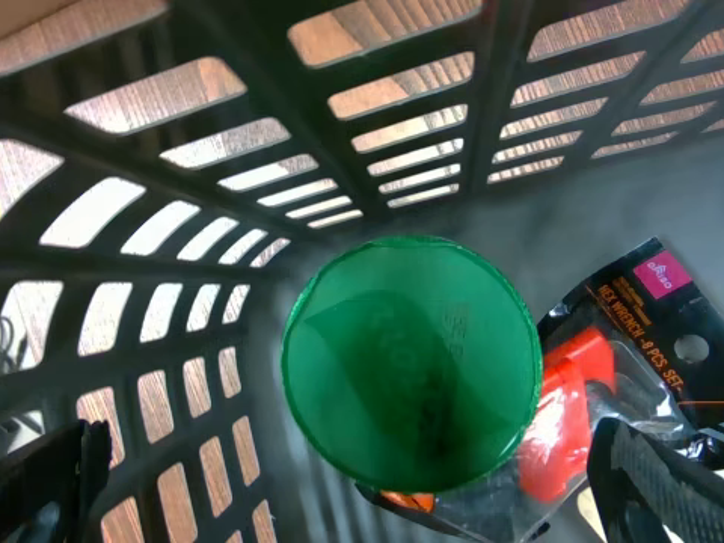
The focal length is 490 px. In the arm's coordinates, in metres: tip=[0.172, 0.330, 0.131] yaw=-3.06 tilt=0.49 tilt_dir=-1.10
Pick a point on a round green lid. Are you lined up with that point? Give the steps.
Round green lid: pixel (414, 362)
Going straight down, the gripper lands at: (369, 399)
Offset right in the image: about 0.012 m
Offset up in the image: about 0.010 m
Image right, in the arm's axes = (cos(yaw), sin(yaw)) = (cos(-3.06), sin(-3.06)) = (-0.997, -0.082)
Image up, in the arm's axes = (-sin(yaw), cos(yaw)) = (0.082, -0.997)
Move = offset right * image right + offset up * image up = 0.012 * (-0.997, -0.082) + 0.010 * (0.082, -0.997) = (-0.011, -0.011) m
Target = tip + move = (0.172, 0.330) + (-0.011, -0.011) = (0.161, 0.319) m
Length of the move = sqrt((-0.011)^2 + (-0.011)^2) = 0.016 m
Lined up (within 0.02 m)? 0.016 < 0.02, so yes
